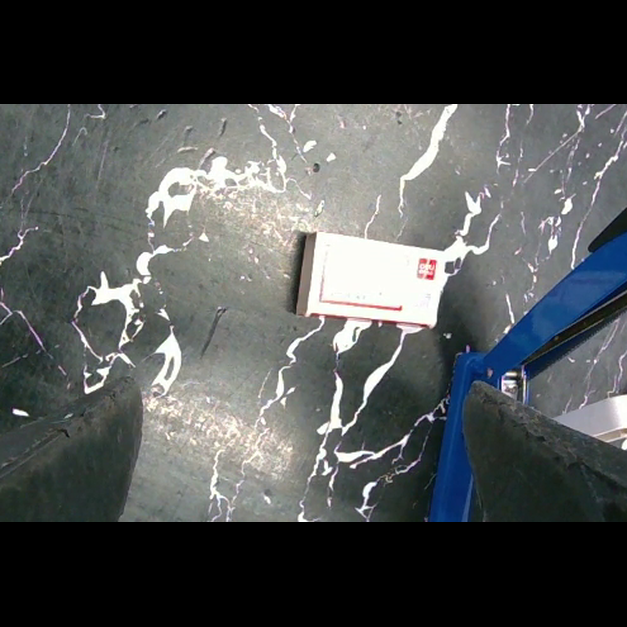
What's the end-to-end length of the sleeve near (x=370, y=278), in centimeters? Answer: ~7.2 cm
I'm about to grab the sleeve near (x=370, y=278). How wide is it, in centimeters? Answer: ~3.7 cm
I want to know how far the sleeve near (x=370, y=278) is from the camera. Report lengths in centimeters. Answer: ~25.7 cm
